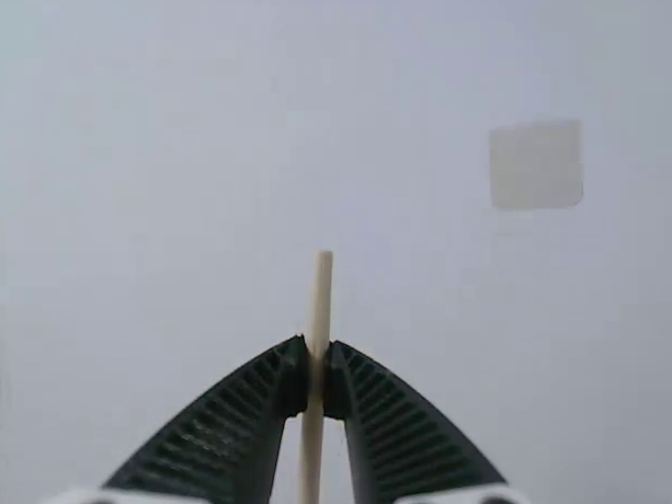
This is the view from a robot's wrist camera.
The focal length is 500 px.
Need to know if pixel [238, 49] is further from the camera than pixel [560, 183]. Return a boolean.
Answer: true
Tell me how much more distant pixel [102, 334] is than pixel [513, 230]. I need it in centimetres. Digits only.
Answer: 14.5
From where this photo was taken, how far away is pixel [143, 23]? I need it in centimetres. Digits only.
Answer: 41.4
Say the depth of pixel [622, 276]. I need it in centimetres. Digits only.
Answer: 31.7
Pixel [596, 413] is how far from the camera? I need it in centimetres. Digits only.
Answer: 32.9
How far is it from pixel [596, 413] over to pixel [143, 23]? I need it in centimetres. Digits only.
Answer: 45.2
